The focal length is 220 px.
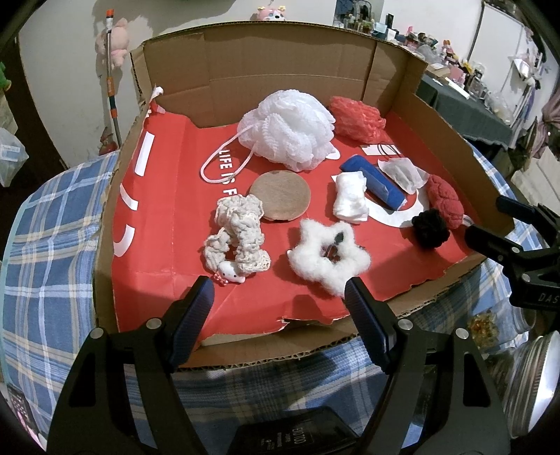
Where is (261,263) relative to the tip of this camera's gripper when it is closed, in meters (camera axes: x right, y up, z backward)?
(-0.010, 0.009, -0.009)

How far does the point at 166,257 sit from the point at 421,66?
0.379 m

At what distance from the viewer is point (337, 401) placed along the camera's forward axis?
0.362ft

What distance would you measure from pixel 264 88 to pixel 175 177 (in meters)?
0.153

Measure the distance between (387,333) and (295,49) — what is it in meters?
0.273

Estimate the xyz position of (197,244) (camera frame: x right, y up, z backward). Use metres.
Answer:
(-0.064, -0.017, -0.164)

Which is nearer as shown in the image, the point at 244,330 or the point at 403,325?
the point at 403,325

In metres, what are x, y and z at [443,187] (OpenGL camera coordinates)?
(0.188, 0.041, -0.192)

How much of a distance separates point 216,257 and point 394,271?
144mm

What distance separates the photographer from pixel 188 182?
19.1 centimetres

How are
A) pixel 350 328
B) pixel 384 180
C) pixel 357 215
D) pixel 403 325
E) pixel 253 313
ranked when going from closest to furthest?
pixel 403 325
pixel 350 328
pixel 253 313
pixel 357 215
pixel 384 180

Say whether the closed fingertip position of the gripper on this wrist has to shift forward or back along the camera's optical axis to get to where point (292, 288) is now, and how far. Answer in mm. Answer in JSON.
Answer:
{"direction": "forward", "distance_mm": 21}

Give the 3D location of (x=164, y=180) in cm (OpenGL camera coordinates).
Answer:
(-10.2, 3.8, -17.2)

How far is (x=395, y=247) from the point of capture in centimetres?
17.7

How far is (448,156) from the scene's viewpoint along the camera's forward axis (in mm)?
208

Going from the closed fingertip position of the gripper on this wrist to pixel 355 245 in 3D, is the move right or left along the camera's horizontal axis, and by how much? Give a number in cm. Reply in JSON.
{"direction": "right", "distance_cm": 6.1}

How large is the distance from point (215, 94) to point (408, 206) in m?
0.258

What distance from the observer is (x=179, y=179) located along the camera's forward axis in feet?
0.605

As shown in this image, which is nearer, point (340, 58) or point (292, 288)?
point (292, 288)

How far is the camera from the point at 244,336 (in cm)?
12.5

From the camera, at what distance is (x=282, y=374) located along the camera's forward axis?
11.7 centimetres

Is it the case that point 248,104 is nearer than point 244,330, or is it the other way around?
point 244,330

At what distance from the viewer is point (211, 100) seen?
223 millimetres

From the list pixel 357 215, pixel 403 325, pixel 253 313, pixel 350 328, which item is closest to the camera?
pixel 403 325

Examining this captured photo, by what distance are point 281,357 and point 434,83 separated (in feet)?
3.230

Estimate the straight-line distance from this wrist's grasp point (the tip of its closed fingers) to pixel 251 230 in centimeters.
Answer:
3.6

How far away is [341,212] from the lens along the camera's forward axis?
0.175 meters
